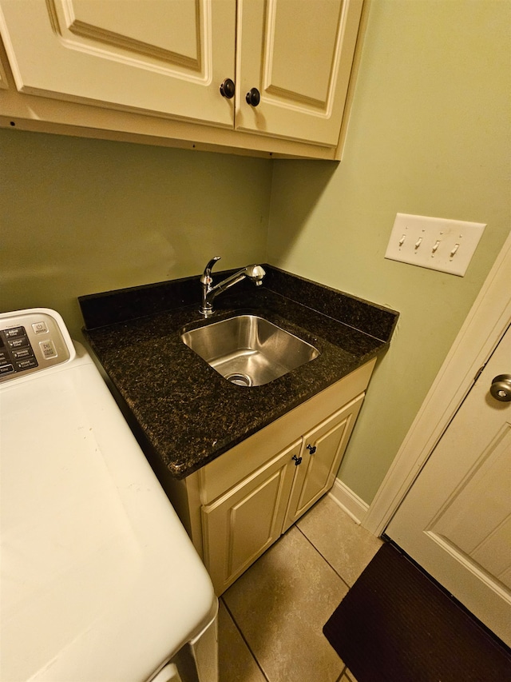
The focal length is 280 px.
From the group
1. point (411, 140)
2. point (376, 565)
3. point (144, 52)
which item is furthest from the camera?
point (376, 565)

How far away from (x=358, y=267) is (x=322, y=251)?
17 cm

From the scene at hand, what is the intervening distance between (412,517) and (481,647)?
0.43 metres

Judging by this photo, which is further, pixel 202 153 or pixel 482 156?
pixel 202 153

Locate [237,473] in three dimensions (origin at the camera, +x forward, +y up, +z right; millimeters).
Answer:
(735, -347, -47)

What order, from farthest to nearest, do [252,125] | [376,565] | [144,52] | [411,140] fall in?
[376,565], [411,140], [252,125], [144,52]

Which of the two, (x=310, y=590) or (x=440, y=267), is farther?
(x=310, y=590)

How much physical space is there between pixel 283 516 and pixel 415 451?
560 millimetres

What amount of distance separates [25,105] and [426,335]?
1088 mm

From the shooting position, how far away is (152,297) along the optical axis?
1.04 meters

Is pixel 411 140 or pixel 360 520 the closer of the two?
pixel 411 140

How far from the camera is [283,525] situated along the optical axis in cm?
116

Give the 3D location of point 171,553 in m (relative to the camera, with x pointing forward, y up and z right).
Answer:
(0.40, -0.30, -0.12)

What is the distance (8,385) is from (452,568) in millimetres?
1597

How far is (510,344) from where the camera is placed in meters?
0.75

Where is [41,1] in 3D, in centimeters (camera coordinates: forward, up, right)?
(42, 50, -32)

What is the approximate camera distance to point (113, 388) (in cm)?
100

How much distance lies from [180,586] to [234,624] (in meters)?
0.95

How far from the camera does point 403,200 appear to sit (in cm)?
84

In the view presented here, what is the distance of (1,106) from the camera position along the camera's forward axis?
0.46m

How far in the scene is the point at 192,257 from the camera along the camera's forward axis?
1099 mm

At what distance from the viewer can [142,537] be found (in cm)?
41

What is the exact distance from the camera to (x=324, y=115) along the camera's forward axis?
803 mm
